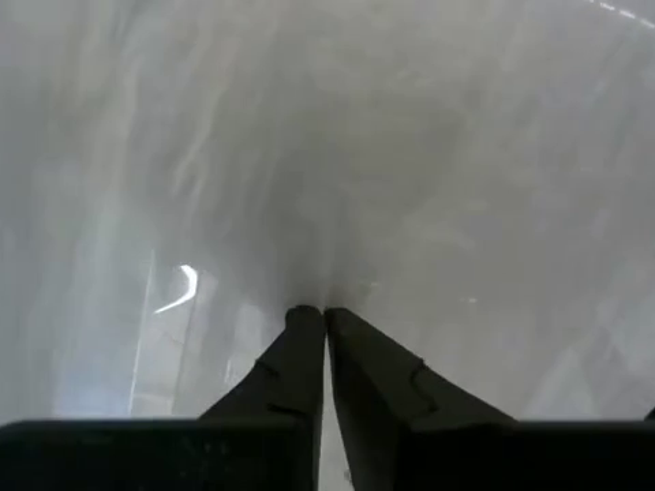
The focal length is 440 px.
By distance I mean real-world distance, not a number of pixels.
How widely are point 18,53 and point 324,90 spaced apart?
45 millimetres

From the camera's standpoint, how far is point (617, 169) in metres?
0.10

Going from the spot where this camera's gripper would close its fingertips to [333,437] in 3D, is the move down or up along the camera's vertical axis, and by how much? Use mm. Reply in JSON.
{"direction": "down", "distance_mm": 32}

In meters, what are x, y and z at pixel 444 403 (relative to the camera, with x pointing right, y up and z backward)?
(0.016, -0.022, -0.064)

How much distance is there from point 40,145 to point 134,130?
15 mm

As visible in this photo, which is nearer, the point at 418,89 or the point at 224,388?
the point at 418,89

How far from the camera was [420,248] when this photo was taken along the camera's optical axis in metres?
0.09

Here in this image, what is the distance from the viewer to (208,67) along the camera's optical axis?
66mm

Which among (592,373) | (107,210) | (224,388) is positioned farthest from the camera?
(592,373)

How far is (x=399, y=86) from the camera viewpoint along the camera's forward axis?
0.247ft

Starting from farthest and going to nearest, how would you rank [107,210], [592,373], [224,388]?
[592,373]
[224,388]
[107,210]

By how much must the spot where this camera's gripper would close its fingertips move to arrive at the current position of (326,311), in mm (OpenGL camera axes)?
(0, 5, 11)

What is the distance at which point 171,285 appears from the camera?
0.08 metres

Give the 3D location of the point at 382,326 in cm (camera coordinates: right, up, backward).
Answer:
(1.2, -1.9, -10.3)

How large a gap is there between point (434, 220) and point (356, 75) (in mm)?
34

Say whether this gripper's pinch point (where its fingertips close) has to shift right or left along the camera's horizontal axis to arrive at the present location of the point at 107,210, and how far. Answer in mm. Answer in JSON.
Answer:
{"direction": "left", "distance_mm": 38}

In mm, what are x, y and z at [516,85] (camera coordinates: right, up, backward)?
(33, 28, -80)

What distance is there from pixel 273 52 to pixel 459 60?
0.03 m

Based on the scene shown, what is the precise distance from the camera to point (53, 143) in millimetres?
66

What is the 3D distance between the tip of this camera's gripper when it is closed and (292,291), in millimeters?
22

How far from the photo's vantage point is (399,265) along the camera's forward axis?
0.312 ft

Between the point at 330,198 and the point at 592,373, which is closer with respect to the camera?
the point at 330,198

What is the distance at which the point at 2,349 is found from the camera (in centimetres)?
8.3

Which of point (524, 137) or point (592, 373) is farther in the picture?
point (592, 373)

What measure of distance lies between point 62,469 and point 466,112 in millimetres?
78

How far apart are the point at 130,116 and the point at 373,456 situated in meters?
0.07

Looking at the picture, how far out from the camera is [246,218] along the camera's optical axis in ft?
0.27
